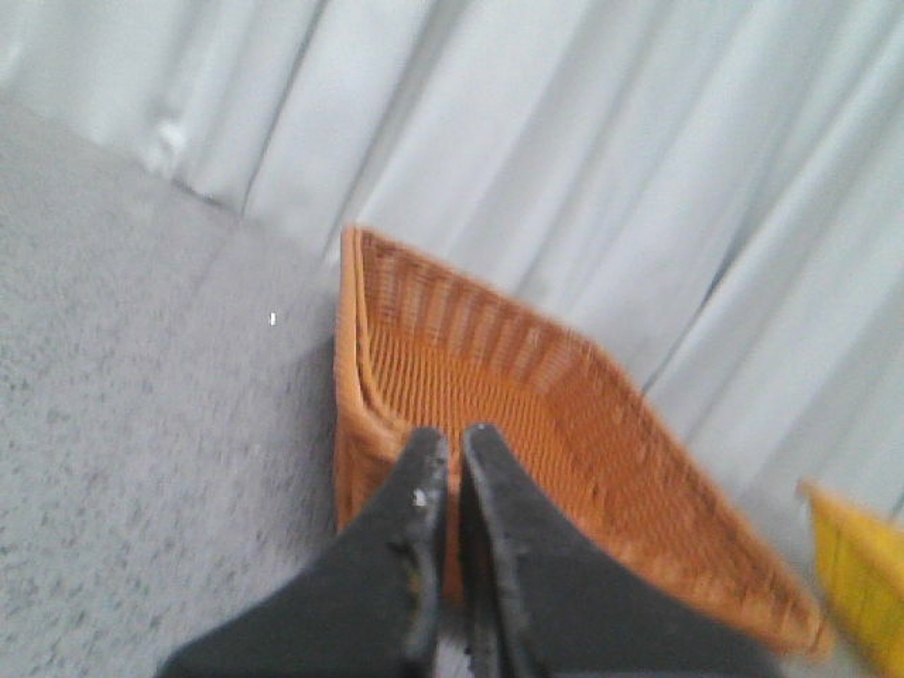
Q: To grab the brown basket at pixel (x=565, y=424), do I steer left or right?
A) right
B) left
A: A) right
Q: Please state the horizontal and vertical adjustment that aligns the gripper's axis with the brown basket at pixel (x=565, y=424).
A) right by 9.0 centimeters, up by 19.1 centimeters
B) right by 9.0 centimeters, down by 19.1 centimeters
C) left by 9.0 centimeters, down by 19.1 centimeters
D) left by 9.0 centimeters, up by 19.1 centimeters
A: B) right by 9.0 centimeters, down by 19.1 centimeters
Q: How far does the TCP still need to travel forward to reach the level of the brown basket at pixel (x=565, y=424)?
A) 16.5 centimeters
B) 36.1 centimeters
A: B) 36.1 centimeters
